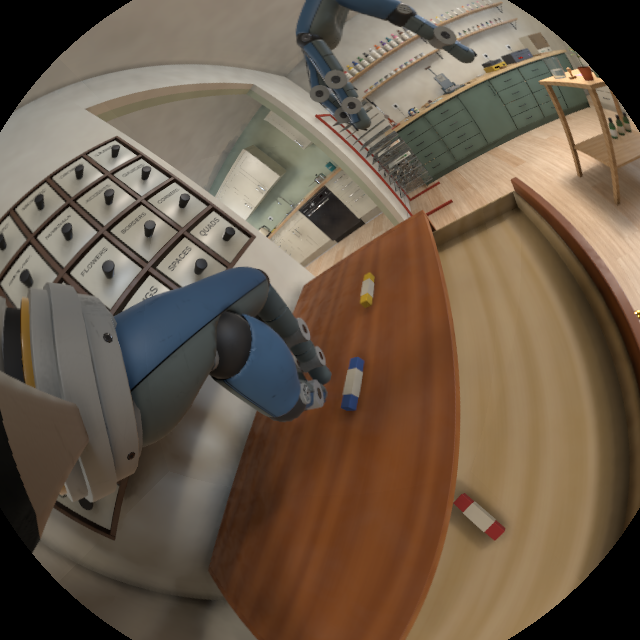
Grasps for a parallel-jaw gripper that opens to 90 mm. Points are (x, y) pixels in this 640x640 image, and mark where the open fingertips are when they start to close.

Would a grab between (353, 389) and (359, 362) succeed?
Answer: No

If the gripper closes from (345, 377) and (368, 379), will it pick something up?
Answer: Yes

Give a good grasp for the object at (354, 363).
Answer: [[340, 398], [370, 373]]

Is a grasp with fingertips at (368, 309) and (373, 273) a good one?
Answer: Yes

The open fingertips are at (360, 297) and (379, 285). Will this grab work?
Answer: Yes

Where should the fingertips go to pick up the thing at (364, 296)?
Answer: [[357, 297], [382, 286]]

